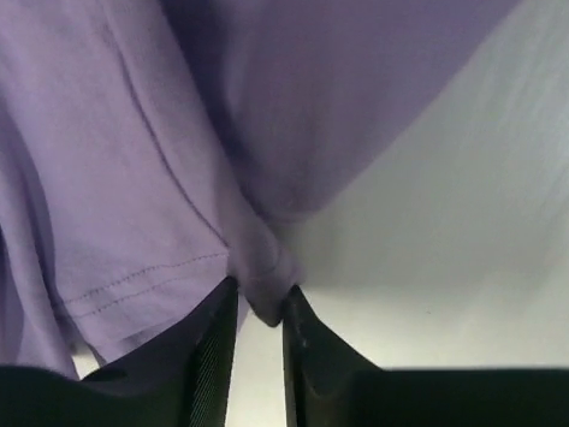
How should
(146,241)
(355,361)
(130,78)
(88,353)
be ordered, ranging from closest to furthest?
(355,361) < (130,78) < (146,241) < (88,353)

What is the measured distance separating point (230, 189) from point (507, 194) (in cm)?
7.0

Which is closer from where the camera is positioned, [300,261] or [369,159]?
[369,159]

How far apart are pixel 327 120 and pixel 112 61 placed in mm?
52

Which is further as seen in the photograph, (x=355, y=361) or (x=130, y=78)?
(x=130, y=78)

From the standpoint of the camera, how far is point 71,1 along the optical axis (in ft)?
0.334

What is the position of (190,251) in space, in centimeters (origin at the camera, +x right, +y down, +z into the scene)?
(-2.8, 1.1, 14.0)

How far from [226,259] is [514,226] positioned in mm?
78

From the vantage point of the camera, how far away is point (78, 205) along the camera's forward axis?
139 mm

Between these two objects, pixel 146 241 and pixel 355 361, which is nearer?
pixel 355 361

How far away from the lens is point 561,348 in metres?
0.136

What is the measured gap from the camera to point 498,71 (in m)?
0.103

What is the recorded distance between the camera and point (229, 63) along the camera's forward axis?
0.114 meters

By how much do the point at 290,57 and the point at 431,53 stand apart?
31 millimetres

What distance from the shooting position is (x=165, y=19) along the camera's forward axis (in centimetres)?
10.3

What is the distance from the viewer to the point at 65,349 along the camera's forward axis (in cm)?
16.8

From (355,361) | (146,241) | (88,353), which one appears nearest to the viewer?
(355,361)

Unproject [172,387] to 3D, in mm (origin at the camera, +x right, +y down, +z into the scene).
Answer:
(-16, 25, 65)

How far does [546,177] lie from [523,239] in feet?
0.060

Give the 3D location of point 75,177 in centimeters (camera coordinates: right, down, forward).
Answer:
(-6.0, -1.0, 13.3)

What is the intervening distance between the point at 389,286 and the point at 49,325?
0.377 ft

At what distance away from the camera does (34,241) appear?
0.149 m

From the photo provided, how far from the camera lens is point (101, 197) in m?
0.135
